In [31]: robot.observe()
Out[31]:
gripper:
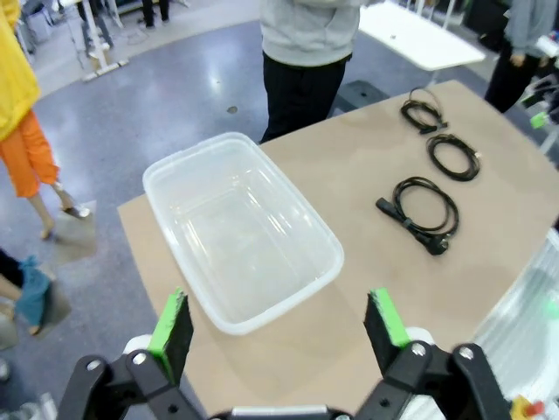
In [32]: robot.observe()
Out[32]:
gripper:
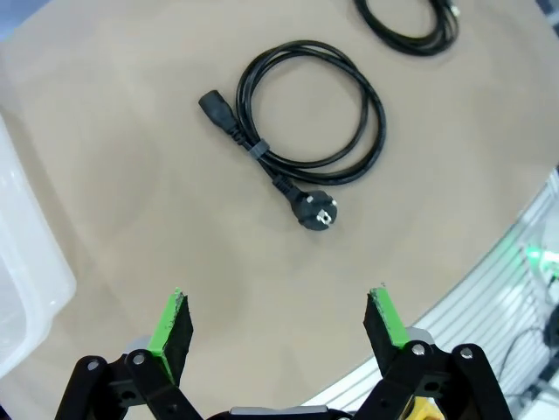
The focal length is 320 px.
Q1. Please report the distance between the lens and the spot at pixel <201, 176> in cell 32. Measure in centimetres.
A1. 30 cm

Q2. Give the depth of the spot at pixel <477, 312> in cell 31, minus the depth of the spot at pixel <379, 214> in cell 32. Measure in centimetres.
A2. 18 cm

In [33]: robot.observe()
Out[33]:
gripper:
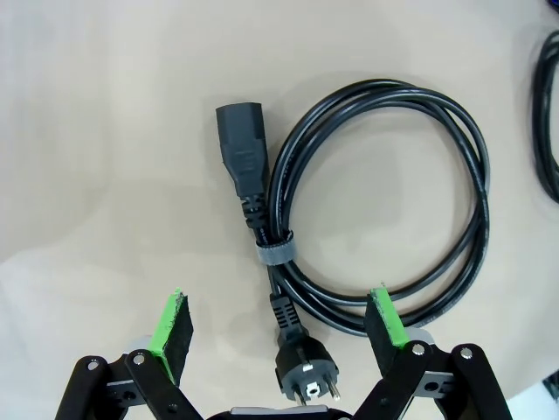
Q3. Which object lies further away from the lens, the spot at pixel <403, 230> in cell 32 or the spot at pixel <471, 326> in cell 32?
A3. the spot at pixel <471, 326> in cell 32

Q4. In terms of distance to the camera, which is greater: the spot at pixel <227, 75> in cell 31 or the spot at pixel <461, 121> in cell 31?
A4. the spot at pixel <227, 75> in cell 31

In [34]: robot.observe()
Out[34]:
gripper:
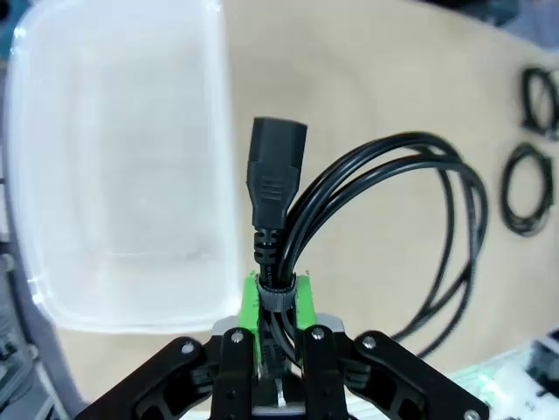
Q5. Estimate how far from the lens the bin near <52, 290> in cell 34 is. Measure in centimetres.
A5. 25 cm

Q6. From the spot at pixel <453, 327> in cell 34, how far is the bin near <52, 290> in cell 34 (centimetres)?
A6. 56 cm

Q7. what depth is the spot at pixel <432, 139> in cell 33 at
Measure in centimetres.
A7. 17 cm

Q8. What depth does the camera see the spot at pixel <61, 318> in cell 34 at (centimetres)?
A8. 25 cm

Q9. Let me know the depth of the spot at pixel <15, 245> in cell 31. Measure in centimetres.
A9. 151 cm

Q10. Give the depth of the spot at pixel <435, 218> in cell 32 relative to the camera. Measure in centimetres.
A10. 34 cm

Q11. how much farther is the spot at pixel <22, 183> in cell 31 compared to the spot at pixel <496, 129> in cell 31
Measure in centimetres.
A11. 38 cm

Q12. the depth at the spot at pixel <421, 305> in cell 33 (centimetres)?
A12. 20 cm

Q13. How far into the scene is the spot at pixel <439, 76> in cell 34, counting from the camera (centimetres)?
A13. 37 cm

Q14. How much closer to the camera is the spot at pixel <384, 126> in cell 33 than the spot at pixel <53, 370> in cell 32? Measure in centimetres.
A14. 11 cm

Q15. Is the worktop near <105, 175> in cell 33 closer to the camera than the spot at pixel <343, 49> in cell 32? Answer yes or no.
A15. yes

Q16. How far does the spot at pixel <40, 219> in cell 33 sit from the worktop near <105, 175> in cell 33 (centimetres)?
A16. 6 cm

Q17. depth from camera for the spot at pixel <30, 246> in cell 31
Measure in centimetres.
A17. 151 cm

